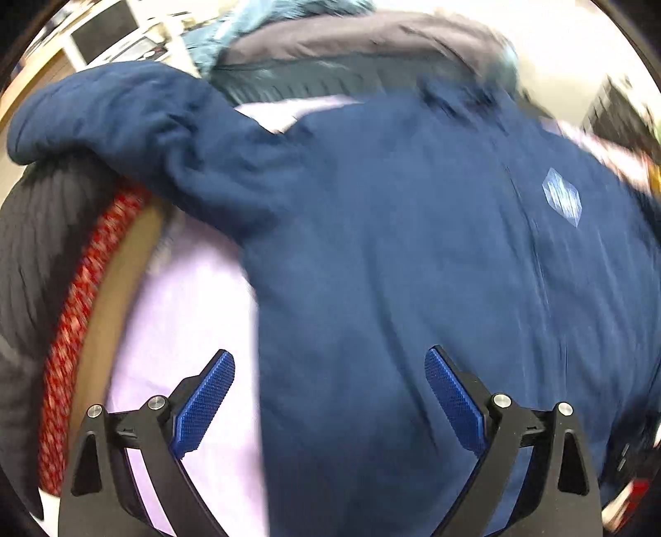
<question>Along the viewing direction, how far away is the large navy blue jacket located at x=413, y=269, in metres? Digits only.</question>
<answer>0.196</answer>
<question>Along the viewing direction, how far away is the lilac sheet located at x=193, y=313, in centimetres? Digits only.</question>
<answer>24.9</answer>
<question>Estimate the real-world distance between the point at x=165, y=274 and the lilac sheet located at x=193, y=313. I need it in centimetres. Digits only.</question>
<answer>7.8</answer>
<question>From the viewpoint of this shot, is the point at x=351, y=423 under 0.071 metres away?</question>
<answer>No</answer>
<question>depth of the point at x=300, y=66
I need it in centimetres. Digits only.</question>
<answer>73.7</answer>
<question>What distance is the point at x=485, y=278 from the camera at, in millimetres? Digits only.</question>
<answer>190</answer>
